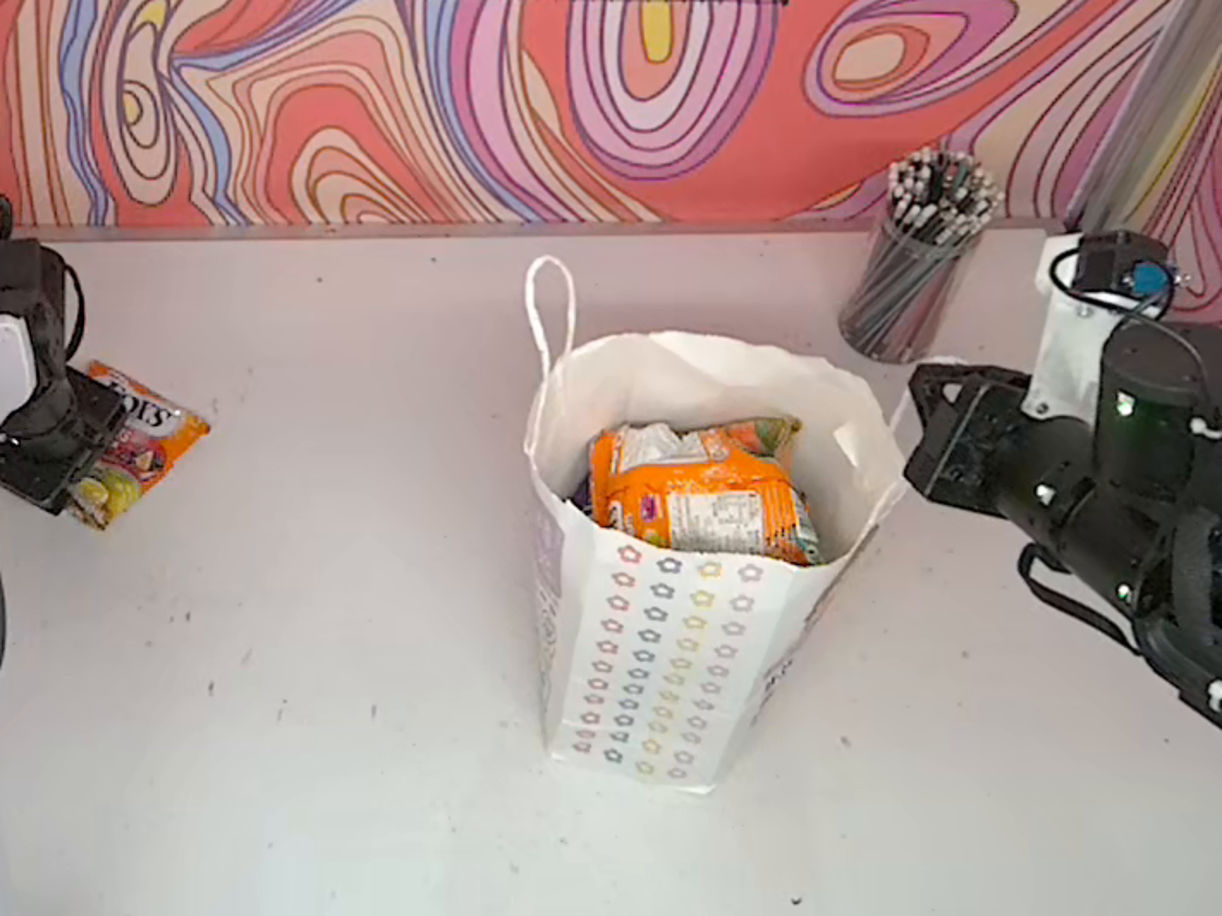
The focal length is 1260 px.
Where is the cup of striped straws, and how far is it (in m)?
(942, 201), 1.016 m
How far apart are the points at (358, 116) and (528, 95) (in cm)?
16.1
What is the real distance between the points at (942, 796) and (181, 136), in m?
0.85
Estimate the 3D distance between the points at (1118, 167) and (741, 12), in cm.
41.7
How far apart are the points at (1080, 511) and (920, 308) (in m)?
0.58
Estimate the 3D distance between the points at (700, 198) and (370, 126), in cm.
33.7
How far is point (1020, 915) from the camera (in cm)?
84.1
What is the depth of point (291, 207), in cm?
125.8
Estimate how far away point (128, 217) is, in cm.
126.8
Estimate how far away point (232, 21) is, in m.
1.10
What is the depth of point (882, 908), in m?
0.84
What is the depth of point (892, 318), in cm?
110.8
